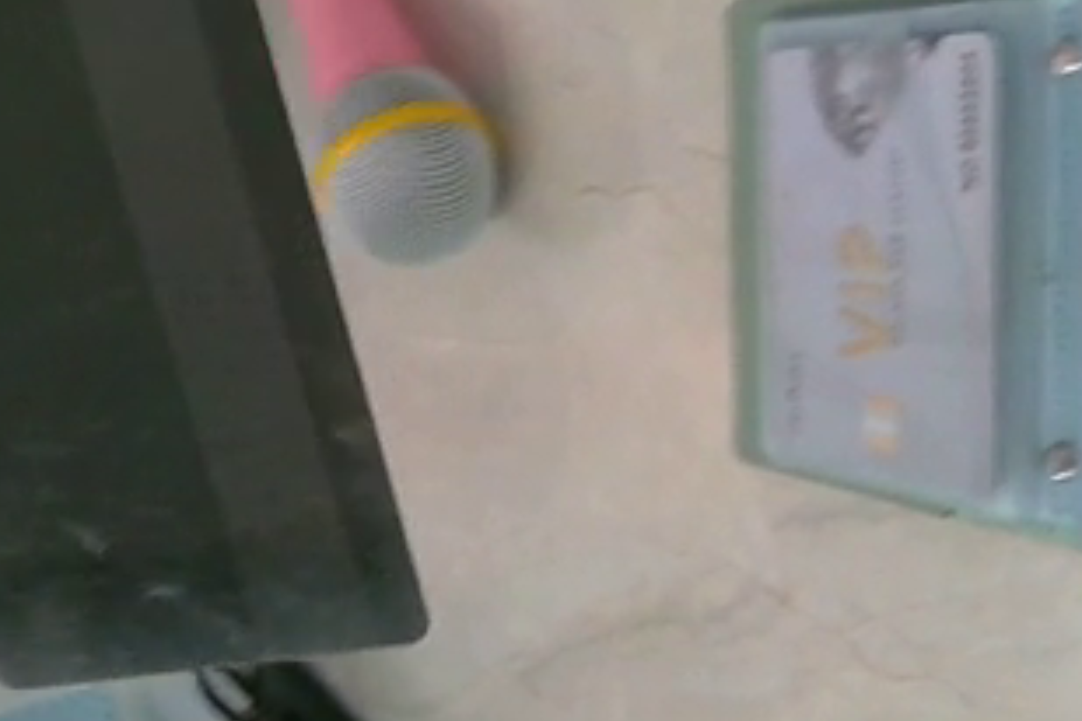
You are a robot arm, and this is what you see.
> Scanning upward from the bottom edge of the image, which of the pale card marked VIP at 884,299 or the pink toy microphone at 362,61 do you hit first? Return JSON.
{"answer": "the pale card marked VIP"}
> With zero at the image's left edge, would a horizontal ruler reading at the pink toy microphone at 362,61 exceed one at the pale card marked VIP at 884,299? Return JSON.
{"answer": "no"}
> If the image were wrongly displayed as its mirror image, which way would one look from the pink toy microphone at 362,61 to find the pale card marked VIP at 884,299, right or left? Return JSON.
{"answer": "left"}
